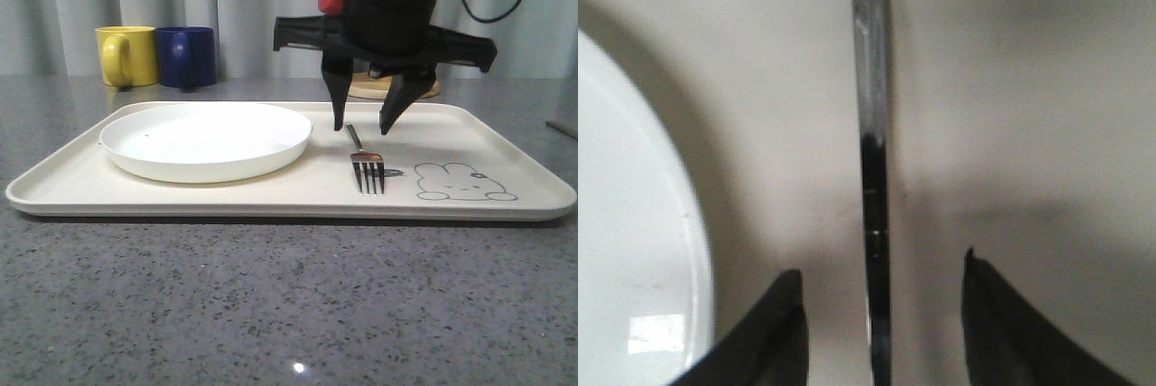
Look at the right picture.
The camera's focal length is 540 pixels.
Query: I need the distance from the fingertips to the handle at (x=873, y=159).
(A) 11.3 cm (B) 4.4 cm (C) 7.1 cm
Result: (B) 4.4 cm
